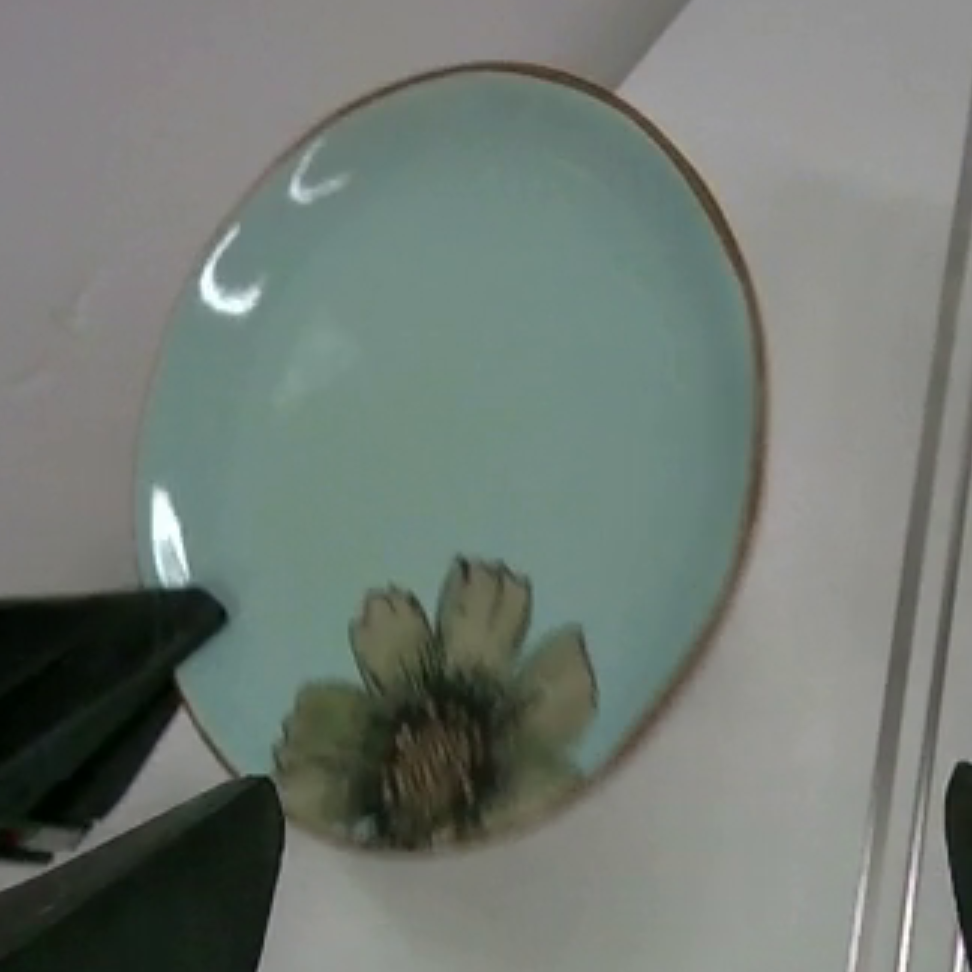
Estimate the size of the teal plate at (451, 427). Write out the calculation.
True size ≈ 18.7 cm
Opposite edges: (450, 67), (450, 850)
Size in the image = 850 − 67 = 783 px
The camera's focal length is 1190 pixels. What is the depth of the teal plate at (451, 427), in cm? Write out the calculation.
Depth = focal length × true size / size in the image = 1190 × 18.7 / 783 = 28.4 cm
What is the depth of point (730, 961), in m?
0.407
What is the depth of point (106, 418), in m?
0.571
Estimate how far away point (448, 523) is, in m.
0.291
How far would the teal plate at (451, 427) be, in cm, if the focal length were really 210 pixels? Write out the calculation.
Depth = focal length × true size / size in the image = 210 × 18.7 / 783 = 5.0 cm
